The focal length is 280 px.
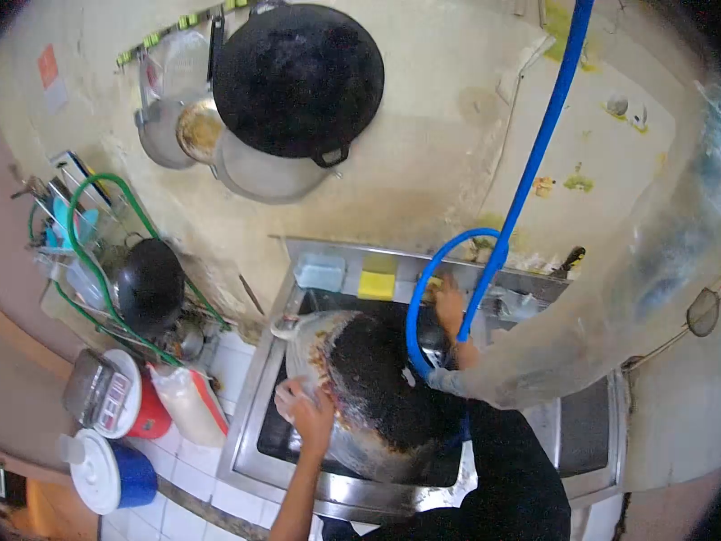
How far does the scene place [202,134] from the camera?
42.7cm

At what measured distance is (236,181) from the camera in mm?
528

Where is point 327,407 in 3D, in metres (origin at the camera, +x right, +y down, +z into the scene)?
(-0.059, 0.250, 0.462)

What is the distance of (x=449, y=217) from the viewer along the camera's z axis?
64.8 cm

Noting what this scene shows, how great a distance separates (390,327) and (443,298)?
15.0 centimetres

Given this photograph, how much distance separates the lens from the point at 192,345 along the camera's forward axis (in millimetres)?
1231

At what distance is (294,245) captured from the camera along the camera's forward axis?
83.6 centimetres

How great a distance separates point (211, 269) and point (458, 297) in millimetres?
999

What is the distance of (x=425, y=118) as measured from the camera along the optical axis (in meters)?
0.46

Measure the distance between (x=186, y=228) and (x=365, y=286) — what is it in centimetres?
66.7

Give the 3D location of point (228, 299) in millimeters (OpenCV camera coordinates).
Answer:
(-686, 147, 1327)

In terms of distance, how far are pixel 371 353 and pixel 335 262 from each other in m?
0.33

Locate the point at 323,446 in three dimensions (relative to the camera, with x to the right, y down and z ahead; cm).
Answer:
(-6.3, 31.0, 41.6)

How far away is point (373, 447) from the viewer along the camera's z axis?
483 millimetres

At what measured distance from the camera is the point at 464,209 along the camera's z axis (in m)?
0.62

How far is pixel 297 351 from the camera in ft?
1.97

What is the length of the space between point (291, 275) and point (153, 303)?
2.173 ft
